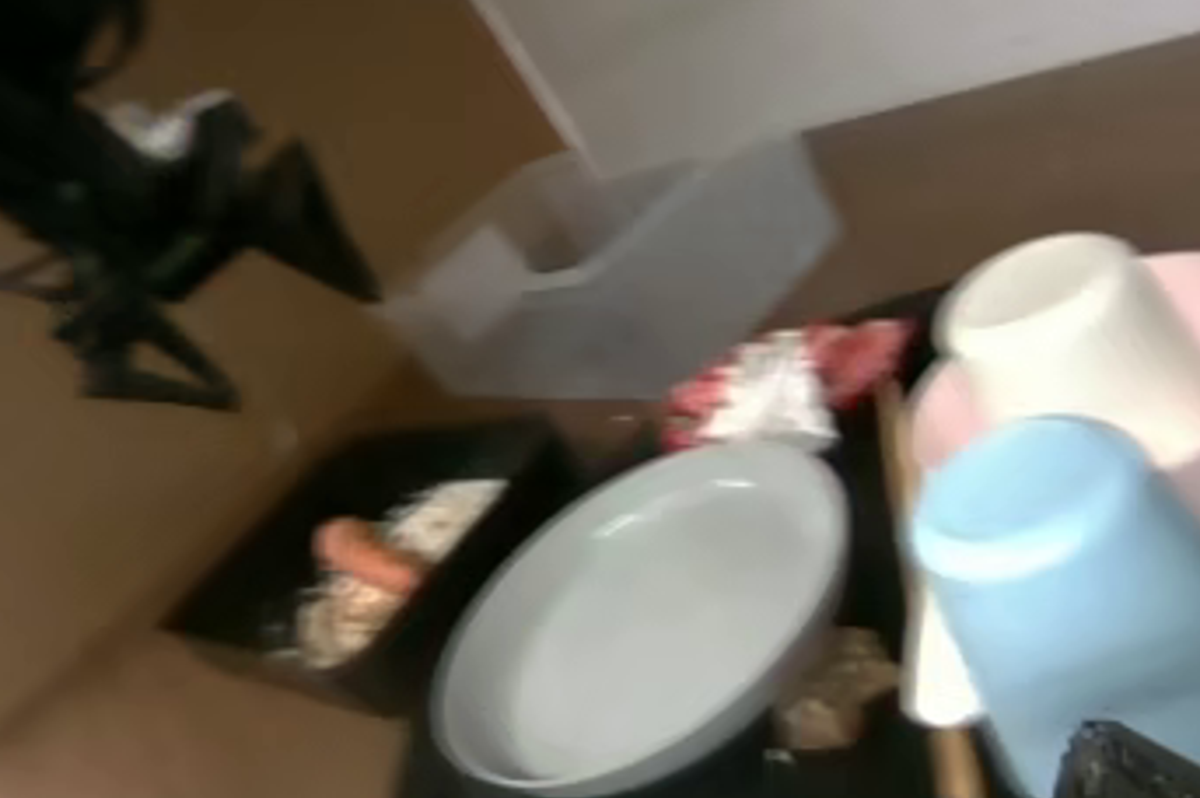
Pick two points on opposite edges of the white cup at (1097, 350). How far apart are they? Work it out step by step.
Physical size ≈ 5.7 cm
Edges: (995, 421), (1167, 302)
Apparent size = sqrt((1167 - 995)^2 + (421 - 302)^2) = 209 px
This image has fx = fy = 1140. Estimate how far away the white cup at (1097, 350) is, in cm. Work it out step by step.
Distance from the camera = focal length * physical size / apparent size = 1140 * 5.7 / 209 = 31.1 cm
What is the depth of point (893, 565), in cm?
40.8
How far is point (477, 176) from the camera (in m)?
1.119
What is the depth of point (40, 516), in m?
0.915
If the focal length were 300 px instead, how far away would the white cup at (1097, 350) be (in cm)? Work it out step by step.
Distance from the camera = focal length * physical size / apparent size = 300 * 5.7 / 209 = 8.2 cm
